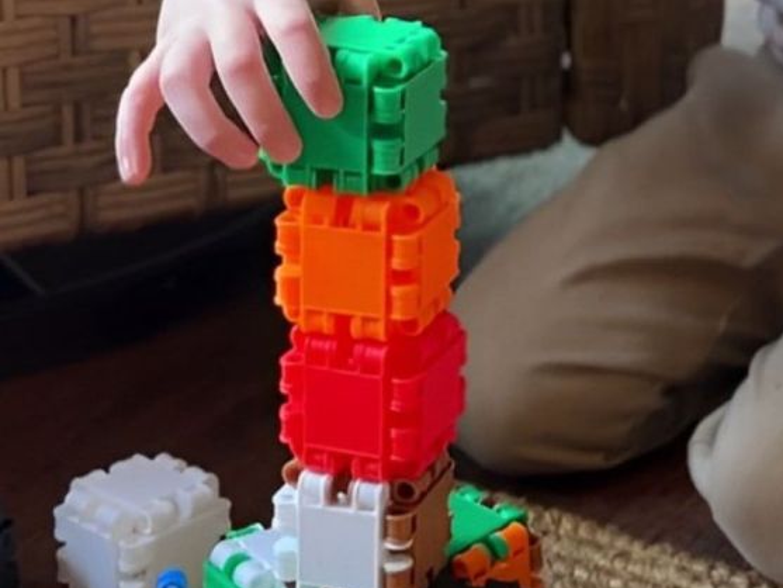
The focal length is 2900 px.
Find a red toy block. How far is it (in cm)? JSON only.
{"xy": [373, 401], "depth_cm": 82.1}
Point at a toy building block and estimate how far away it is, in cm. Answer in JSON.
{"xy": [367, 259], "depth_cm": 80.9}
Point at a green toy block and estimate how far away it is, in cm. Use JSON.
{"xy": [371, 107], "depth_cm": 79.7}
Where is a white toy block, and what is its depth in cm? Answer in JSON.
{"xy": [137, 535], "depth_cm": 93.0}
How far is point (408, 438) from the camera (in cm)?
82.4
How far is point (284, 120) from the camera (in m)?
0.801
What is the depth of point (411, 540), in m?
0.843
